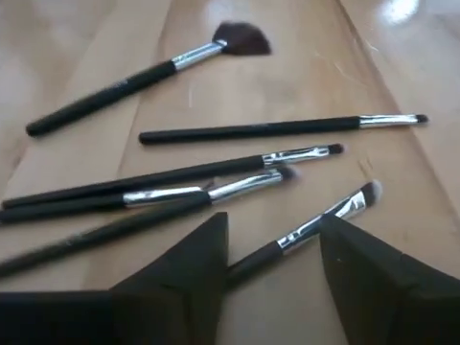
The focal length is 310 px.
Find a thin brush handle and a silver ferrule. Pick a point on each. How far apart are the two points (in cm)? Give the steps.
Thin brush handle: pixel (150, 76), depth ≈ 17.4 cm
Silver ferrule: pixel (185, 60), depth ≈ 18.2 cm
Offset in the image plane ≈ 2.1 cm
Depth offset = 18.2 - 17.4 = 0.8 cm
Total distance = √(offset in the image plane² + depth offset²) = √(2.1² + 0.8²) = 2.2 cm
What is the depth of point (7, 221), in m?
0.121
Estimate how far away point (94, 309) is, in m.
0.035
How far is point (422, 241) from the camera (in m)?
0.119
